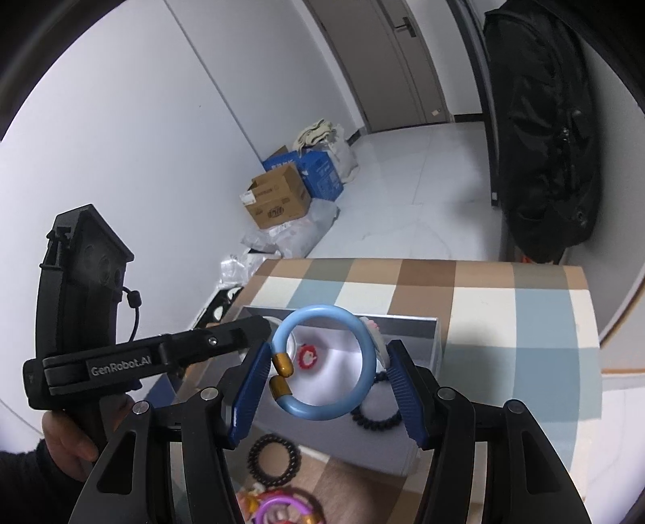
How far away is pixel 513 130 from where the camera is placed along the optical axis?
226 millimetres

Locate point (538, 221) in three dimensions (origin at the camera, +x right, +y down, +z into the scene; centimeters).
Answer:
(32.4, -9.0, 27.7)

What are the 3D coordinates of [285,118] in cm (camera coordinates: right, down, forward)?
(-29.0, -104.8, 135.4)

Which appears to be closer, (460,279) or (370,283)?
(460,279)

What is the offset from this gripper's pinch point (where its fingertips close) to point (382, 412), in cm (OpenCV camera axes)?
(4.0, 6.7, 4.2)

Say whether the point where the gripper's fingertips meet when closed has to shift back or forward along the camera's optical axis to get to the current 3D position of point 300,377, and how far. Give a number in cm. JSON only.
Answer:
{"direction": "forward", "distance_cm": 9.4}

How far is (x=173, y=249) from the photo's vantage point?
884 mm

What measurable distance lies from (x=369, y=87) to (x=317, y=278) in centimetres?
236.5

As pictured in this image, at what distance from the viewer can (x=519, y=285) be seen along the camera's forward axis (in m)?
0.189

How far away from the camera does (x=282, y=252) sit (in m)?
1.067

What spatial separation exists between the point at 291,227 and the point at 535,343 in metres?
1.048

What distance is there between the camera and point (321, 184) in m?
1.263

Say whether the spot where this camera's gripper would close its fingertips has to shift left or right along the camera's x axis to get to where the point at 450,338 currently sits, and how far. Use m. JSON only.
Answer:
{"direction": "right", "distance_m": 0.104}

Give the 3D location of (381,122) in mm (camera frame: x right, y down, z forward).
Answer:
(507, -1553, 2060)

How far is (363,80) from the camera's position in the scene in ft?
5.784

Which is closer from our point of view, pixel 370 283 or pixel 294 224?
pixel 370 283

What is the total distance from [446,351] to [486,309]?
56mm

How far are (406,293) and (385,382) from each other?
0.320 feet

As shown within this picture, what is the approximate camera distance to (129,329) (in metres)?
0.720

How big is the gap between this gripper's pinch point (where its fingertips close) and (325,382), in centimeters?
9.8

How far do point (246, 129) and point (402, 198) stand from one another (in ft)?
3.010

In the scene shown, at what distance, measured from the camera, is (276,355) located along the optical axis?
0.380 feet

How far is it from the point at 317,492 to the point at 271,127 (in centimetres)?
160.6

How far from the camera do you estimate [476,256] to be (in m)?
0.742

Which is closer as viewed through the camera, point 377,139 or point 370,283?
point 370,283

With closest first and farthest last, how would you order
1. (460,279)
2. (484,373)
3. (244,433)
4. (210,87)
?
1. (244,433)
2. (484,373)
3. (460,279)
4. (210,87)

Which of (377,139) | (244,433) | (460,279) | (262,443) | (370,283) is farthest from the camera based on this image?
(377,139)
